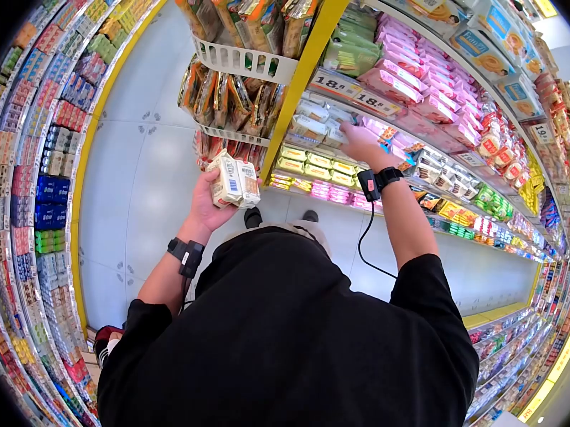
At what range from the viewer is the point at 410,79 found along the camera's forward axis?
30.1 centimetres

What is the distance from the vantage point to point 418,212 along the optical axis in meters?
0.389

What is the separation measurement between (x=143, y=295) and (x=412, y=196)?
588 millimetres

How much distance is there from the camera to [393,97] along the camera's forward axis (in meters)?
0.339

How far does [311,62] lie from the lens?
1.037 ft

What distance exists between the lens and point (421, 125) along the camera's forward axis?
39.8 cm

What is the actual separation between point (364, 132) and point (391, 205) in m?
0.206

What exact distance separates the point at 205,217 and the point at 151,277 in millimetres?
173

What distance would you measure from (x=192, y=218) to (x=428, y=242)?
480mm

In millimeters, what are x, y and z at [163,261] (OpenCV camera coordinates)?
(-245, 96, 386)

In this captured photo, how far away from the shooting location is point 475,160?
421 mm

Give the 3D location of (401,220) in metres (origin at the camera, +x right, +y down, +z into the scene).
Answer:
(0.231, 0.013, 0.395)

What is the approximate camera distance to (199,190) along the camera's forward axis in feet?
1.372

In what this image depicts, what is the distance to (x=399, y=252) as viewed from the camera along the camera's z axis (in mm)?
400

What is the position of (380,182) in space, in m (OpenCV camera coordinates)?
(0.209, -0.070, 0.446)

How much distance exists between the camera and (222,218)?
467mm

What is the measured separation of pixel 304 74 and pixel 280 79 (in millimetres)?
67

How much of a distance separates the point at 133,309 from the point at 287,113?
53.3cm
